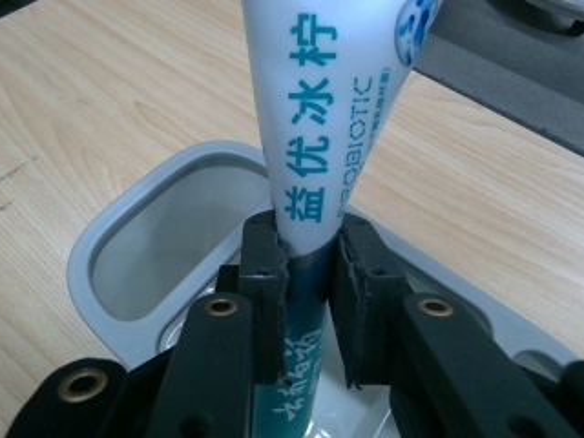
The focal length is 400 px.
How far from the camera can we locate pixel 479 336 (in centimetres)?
6.4

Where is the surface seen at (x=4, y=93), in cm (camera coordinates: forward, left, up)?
(27.9, 21.3, 9.3)

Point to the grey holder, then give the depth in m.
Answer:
(148, 227), 0.134 m

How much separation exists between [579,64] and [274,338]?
1700 millimetres

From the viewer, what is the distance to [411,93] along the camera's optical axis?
1.083ft

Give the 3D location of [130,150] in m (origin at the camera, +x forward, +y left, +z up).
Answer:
(0.267, 0.111, 0.047)

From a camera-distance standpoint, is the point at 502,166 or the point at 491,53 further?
the point at 491,53

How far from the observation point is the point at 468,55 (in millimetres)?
1340

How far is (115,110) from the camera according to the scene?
28.4 centimetres

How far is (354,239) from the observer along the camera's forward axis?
0.295 ft

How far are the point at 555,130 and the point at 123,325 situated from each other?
4.595 feet

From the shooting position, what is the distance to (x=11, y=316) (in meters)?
0.203

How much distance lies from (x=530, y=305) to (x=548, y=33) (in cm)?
159.0

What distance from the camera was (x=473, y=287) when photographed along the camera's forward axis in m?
0.118

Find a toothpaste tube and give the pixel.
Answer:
[322, 117]

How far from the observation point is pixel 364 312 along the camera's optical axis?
7.7cm

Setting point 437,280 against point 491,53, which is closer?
point 437,280

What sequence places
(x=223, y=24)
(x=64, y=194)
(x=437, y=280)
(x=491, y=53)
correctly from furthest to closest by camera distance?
(x=491, y=53), (x=223, y=24), (x=64, y=194), (x=437, y=280)

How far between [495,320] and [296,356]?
0.058 m
